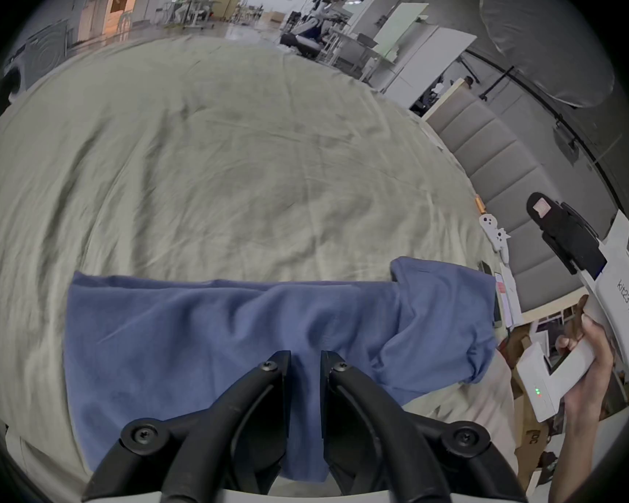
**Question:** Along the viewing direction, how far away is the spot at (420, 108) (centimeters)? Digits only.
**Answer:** 373.2

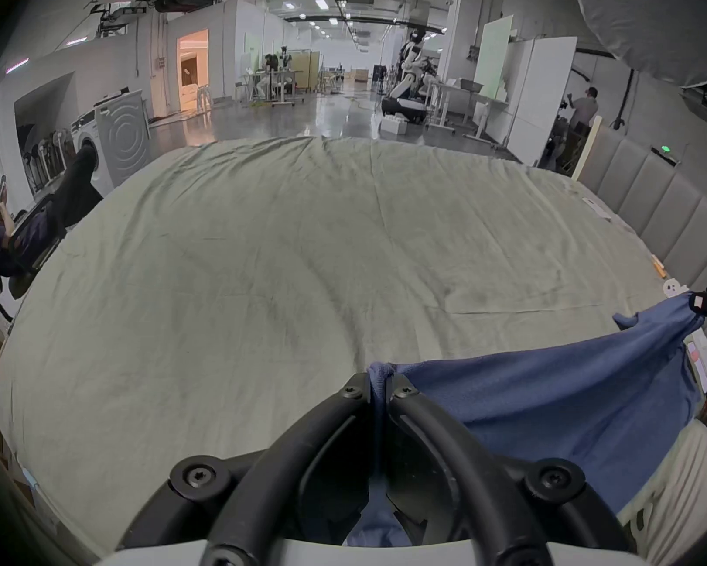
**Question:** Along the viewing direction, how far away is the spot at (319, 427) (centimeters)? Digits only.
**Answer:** 7.0

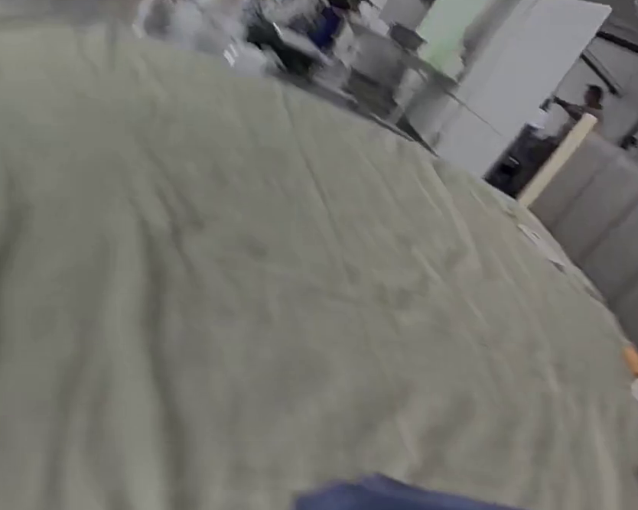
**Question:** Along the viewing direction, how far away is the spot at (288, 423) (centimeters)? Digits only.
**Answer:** 23.7

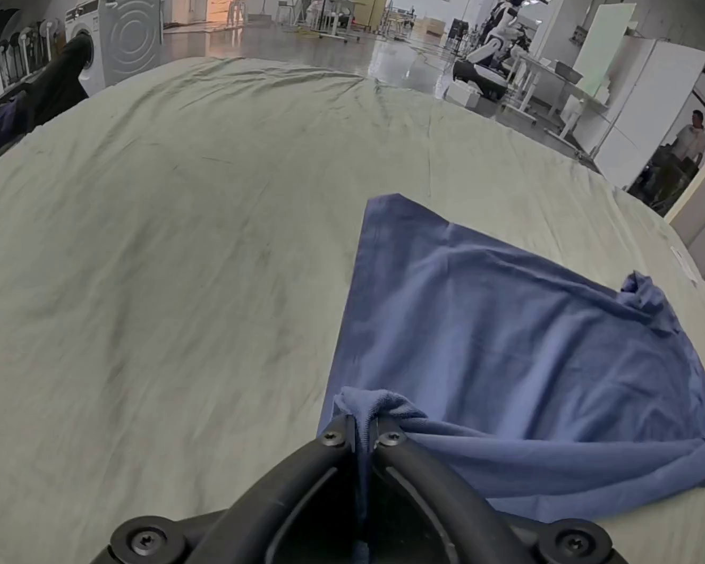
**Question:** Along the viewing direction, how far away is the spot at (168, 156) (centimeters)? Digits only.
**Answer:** 35.3

